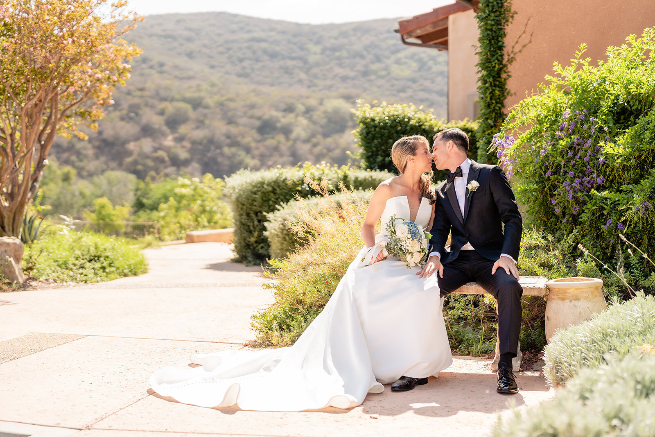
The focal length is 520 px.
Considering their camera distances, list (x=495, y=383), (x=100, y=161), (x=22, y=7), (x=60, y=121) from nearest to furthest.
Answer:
(x=495, y=383) → (x=22, y=7) → (x=60, y=121) → (x=100, y=161)

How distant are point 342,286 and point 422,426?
1.22 m

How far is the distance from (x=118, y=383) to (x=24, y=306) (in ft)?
11.6

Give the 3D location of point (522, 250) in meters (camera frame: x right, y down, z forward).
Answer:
(1.84, 0.30, 4.95)

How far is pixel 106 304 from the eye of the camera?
6.53 metres

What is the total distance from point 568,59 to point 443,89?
4719cm

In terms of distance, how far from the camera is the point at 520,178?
547cm

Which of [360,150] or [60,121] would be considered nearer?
[60,121]

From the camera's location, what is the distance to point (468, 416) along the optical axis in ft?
9.64

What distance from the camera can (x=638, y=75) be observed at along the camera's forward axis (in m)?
4.62

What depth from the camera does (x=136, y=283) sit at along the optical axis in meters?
8.17

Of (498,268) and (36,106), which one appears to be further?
(36,106)

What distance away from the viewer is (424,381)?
3.59 meters

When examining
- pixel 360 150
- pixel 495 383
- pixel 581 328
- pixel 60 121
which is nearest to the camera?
pixel 581 328

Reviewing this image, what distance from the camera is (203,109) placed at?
153 ft

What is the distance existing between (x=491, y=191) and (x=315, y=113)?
44.8 m

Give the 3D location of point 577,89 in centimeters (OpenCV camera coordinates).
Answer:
(235, -122, 494)

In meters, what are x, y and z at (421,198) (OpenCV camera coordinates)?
(0.78, -0.17, 4.36)

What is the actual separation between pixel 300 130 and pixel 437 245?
42.1m

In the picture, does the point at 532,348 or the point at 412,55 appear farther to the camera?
the point at 412,55

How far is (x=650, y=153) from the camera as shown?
444 cm

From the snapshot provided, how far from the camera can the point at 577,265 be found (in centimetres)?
457

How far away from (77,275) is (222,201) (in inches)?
453
